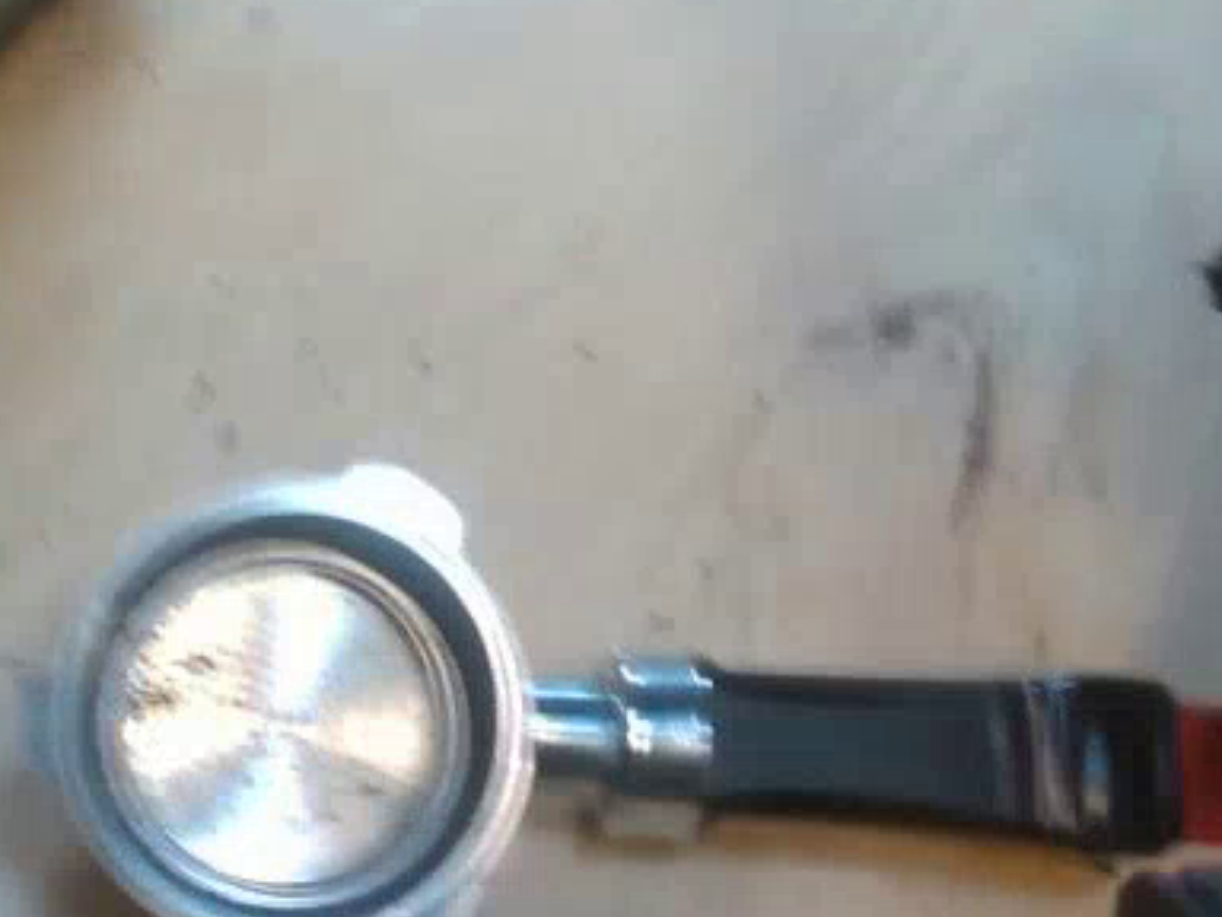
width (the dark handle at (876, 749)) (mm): 20
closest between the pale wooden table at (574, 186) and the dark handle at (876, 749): dark handle
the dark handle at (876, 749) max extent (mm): 66
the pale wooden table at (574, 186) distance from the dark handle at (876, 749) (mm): 120
